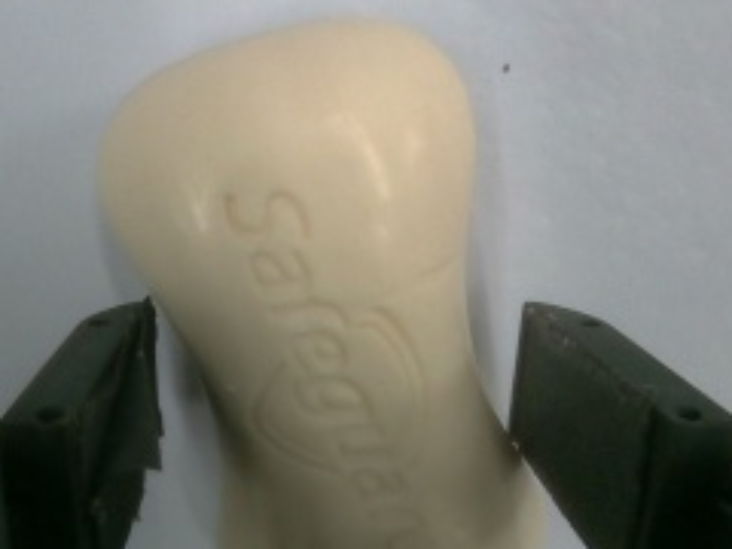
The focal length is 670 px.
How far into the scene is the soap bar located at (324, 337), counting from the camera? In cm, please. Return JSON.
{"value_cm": 9.2}

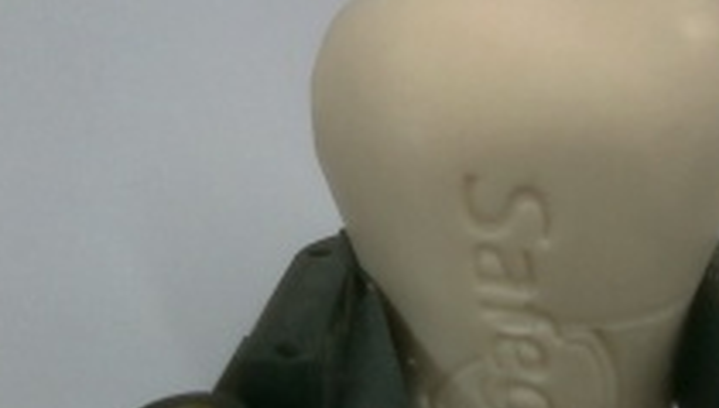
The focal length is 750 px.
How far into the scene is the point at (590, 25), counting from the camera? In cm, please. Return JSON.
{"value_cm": 7.3}

